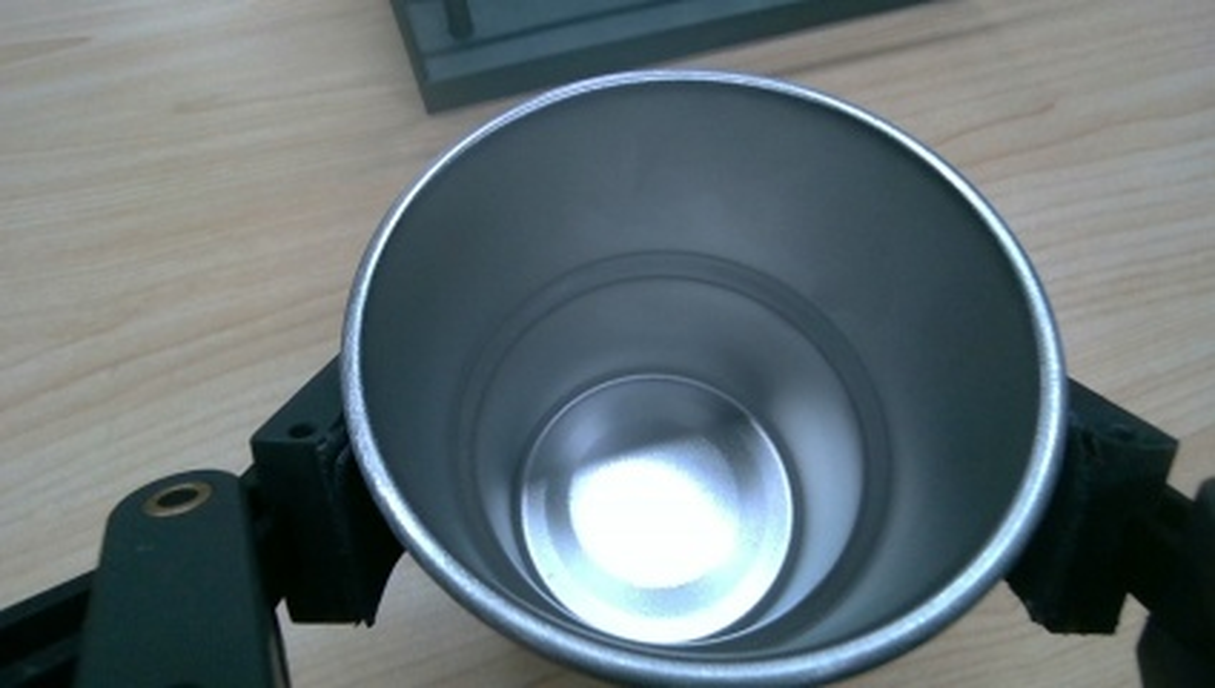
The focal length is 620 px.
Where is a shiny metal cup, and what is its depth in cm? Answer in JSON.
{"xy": [703, 359], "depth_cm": 12.7}
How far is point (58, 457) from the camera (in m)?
0.162
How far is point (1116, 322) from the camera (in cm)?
18.1
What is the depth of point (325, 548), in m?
0.071
